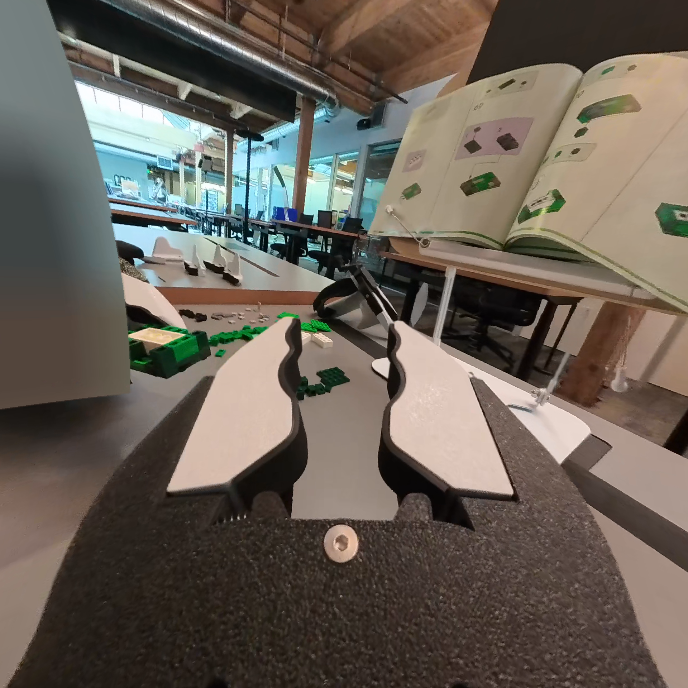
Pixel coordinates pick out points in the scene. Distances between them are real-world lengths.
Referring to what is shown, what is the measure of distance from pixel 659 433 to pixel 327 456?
2.544 m

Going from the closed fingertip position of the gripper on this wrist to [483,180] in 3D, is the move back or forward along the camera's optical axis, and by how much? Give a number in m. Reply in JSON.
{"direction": "forward", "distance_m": 0.153}

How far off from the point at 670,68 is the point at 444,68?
5332 mm

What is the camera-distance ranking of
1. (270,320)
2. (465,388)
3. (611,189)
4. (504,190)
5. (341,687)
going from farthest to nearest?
1. (270,320)
2. (504,190)
3. (611,189)
4. (465,388)
5. (341,687)

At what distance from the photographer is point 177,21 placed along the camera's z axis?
3.263 m

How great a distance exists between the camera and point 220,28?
137.68 inches

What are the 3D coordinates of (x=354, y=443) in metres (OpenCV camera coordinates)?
(0.009, 0.084, 0.245)

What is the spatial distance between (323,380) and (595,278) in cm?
27.0

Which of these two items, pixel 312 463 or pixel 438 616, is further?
pixel 312 463

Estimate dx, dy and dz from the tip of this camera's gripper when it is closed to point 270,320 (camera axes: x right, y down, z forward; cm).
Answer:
(-12.9, -3.2, 36.3)

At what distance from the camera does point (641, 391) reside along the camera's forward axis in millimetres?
2462

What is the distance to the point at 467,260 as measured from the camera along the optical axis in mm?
311

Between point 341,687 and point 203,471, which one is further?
point 203,471

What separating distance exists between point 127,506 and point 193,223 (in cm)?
283.7

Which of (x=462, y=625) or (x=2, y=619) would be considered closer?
(x=462, y=625)

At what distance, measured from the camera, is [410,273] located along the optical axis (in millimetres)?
2007

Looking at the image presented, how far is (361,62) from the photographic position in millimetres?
4724

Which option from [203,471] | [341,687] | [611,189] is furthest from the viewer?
[611,189]

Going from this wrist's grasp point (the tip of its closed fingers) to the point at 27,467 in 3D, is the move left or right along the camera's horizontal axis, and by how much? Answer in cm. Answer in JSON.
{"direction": "left", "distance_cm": 19.2}

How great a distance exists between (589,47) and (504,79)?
0.229ft

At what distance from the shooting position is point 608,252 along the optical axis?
0.214 m

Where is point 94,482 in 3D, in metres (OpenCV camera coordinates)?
(-0.150, 0.083, 0.174)

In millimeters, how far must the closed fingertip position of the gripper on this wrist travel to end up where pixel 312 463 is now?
126

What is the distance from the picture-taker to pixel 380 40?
4092mm

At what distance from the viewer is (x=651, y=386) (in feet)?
8.642

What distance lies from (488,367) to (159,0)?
5172 millimetres

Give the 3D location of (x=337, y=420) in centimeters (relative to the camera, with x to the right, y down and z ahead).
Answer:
(-0.7, 7.1, 27.0)
